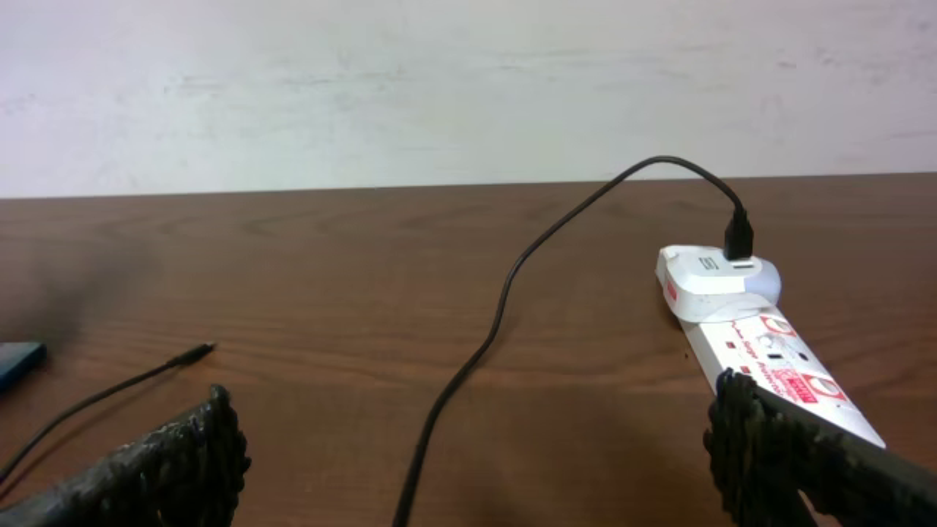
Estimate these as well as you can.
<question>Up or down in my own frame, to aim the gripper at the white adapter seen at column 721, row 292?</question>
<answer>down</answer>
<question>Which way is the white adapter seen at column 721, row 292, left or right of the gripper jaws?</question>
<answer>right</answer>
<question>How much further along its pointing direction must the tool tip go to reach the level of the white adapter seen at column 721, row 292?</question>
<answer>approximately 203 millimetres</answer>
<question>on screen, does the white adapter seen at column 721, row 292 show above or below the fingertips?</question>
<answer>above</answer>
